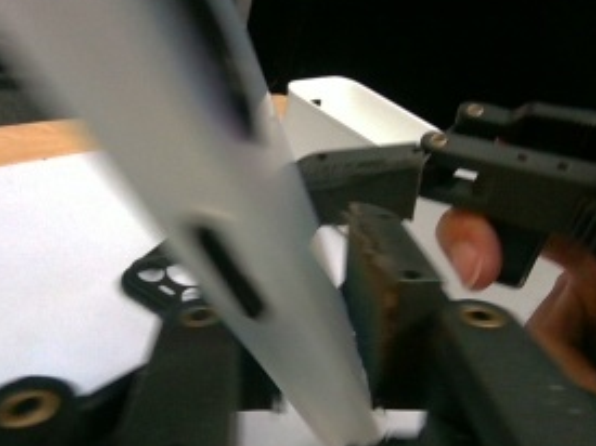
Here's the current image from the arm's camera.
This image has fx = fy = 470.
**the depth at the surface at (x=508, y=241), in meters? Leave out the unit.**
0.146

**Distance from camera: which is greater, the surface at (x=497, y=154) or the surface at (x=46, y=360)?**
surface at (x=46, y=360)

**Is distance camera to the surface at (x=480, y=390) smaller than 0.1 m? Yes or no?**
Yes.

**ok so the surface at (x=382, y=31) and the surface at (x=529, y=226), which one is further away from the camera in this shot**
surface at (x=382, y=31)

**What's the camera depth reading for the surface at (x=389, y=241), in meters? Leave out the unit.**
0.091

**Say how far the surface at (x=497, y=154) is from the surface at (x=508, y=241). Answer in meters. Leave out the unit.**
0.028

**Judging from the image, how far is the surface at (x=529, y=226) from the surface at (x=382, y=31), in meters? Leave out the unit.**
1.168

